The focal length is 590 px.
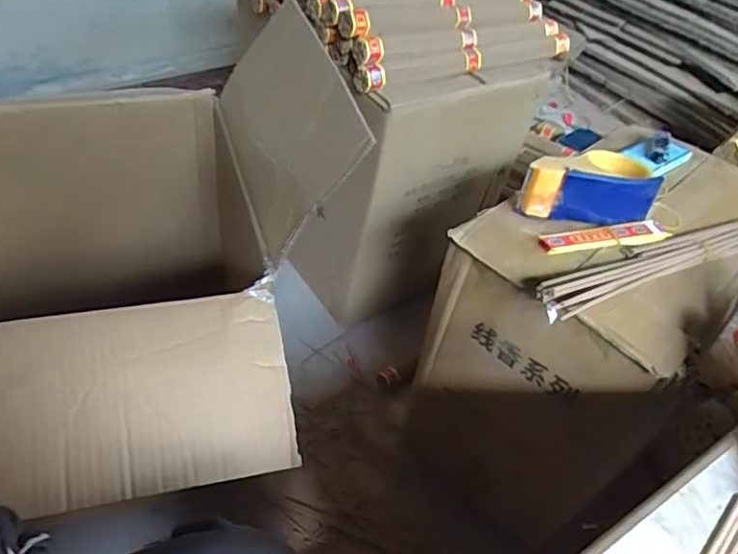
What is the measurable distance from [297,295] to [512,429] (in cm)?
42.9

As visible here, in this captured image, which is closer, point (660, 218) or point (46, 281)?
point (660, 218)

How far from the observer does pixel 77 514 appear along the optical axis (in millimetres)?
422

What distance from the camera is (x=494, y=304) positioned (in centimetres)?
67.5

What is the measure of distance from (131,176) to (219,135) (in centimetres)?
14.3

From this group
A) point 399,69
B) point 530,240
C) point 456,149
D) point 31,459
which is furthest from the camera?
point 456,149

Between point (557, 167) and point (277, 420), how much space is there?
413mm

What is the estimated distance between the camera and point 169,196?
0.86 m

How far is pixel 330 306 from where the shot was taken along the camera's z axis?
1.07 metres

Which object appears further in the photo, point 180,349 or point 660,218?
point 660,218

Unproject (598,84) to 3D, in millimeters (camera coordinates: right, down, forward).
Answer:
(639, -537, 1718)

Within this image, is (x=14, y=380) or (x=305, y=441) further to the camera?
(x=305, y=441)

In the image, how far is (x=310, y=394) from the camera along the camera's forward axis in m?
0.94

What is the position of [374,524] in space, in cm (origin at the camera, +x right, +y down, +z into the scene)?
(0.8, 34.1, 80.2)

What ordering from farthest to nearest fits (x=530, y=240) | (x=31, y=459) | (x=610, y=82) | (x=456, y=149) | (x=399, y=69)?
1. (x=610, y=82)
2. (x=456, y=149)
3. (x=399, y=69)
4. (x=530, y=240)
5. (x=31, y=459)

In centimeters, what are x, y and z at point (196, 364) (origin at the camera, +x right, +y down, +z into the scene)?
(-14.5, 7.3, 48.5)

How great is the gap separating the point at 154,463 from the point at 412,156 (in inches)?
22.51

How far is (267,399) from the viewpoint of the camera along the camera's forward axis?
499mm

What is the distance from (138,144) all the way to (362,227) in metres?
0.35

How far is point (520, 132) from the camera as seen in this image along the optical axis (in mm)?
965

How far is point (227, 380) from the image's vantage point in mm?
491

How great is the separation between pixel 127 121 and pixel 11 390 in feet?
1.36

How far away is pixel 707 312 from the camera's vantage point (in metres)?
0.63
